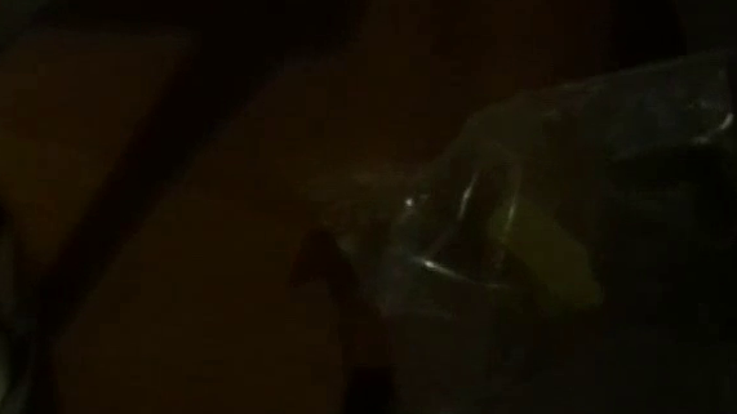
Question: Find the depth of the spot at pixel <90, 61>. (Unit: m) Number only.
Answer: 0.187

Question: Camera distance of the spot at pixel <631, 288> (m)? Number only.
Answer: 0.191

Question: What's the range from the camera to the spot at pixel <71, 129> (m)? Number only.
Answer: 0.188

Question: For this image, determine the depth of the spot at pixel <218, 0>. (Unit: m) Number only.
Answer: 0.190

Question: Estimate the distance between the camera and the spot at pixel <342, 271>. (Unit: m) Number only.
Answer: 0.201

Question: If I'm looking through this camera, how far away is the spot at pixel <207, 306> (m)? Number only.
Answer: 0.197

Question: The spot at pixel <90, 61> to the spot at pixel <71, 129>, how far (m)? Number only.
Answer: 0.013

